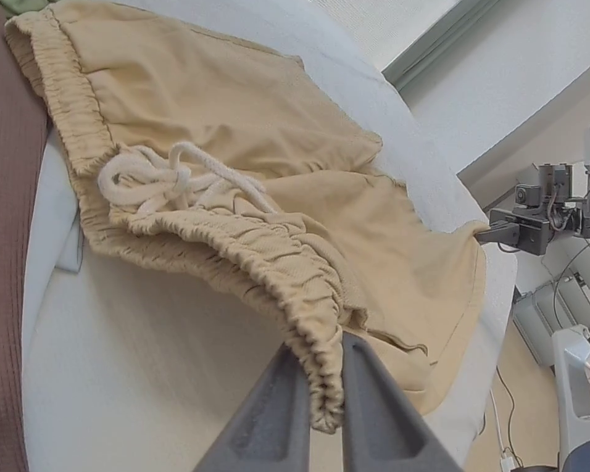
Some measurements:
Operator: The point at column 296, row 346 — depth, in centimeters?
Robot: The camera is 8.2 cm from the point at column 296, row 346.
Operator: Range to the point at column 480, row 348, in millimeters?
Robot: Maybe 438 mm.
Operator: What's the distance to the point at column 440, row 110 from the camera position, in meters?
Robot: It's 1.908 m away.
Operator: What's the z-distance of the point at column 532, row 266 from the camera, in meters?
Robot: That's 2.272 m.
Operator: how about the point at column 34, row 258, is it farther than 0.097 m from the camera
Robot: Yes.
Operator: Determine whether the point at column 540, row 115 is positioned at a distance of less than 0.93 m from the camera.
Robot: No.
